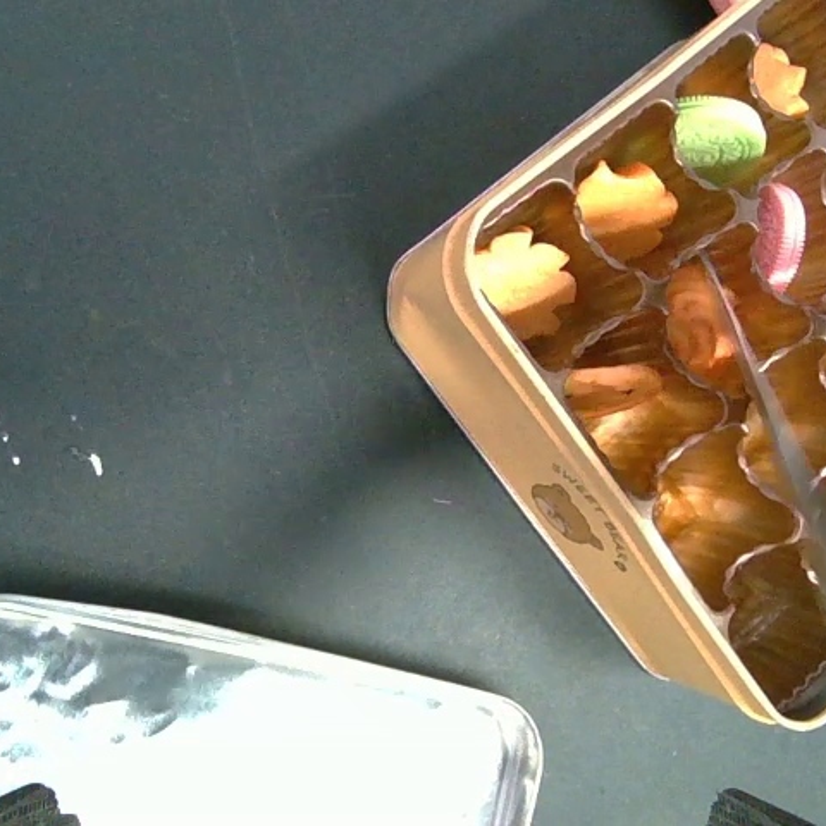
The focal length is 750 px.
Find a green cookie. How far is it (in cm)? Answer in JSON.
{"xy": [720, 138], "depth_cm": 22.7}
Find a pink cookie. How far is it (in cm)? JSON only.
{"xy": [782, 207], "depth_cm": 23.2}
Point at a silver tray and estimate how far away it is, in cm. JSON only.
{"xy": [178, 721], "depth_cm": 20.6}
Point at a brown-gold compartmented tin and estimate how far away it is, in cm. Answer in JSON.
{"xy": [644, 480], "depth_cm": 21.0}
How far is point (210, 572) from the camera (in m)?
0.215
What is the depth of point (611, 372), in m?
0.213
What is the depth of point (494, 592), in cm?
24.5
